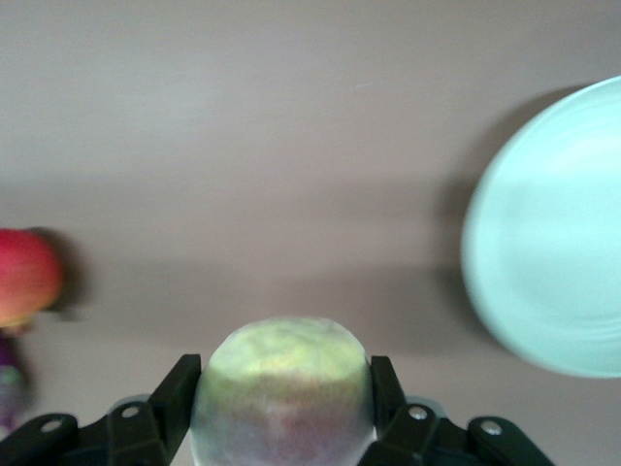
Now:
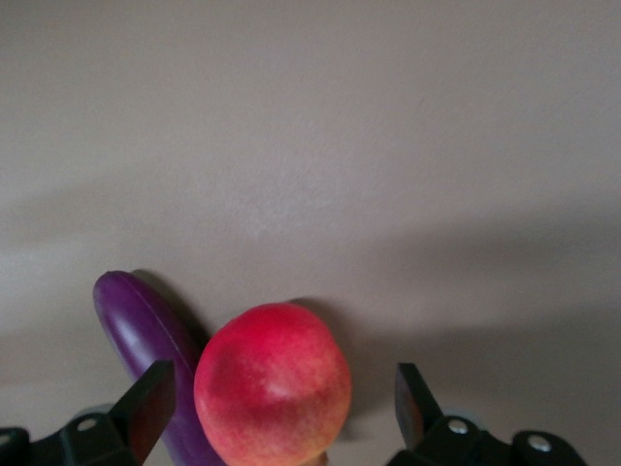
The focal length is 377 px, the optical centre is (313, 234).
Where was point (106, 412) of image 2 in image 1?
on the gripper
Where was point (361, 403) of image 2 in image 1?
[78, 300]
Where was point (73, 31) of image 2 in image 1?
out of view
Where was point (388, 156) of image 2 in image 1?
[107, 152]
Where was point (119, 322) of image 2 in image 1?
out of view
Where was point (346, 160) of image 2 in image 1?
[80, 147]
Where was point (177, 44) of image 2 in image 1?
out of view
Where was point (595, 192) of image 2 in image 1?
[218, 205]
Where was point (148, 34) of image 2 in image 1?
out of view
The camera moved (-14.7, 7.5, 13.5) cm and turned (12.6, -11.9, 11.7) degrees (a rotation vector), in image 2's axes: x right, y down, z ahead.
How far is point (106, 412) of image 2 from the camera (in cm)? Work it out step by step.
Same point in image 1: it moves with the camera, so can't triangulate
Estimated depth ≈ 11.3 cm
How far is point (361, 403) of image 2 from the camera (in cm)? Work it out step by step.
Same point in image 1: (78, 300)
Lens distortion: small
With the camera's turn undone = (78, 300) rotated by (-12.6, 11.9, -11.7) degrees = (188, 418)
Disparity in x = 188 - 361 = -173 px
Pixels from centre = 188 - 313 = -125 px
Depth = (focal length × move right - pixels from centre × move ahead) / disparity = (377 × (-14.7) - (-125) × 13.5) / (-173) = (-5541.9 - (-1687.5)) / (-173) = -3854.4 / (-173) = 22.3 cm
